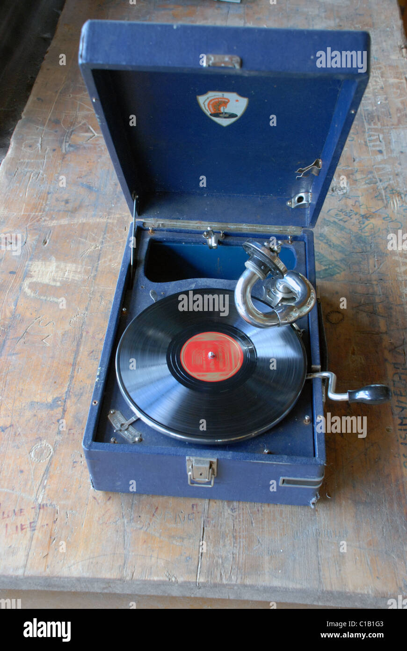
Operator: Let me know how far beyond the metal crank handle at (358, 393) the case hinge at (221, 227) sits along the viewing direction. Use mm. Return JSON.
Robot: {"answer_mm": 203}
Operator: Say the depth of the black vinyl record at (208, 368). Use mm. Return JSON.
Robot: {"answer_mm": 1069}
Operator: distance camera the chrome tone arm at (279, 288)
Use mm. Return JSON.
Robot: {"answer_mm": 1057}
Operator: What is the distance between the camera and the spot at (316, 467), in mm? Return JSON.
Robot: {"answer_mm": 982}
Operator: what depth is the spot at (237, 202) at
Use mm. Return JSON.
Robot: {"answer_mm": 1239}
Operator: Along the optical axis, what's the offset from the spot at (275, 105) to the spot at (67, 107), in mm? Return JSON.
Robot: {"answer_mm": 517}
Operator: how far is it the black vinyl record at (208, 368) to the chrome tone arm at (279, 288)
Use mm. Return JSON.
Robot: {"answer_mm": 144}
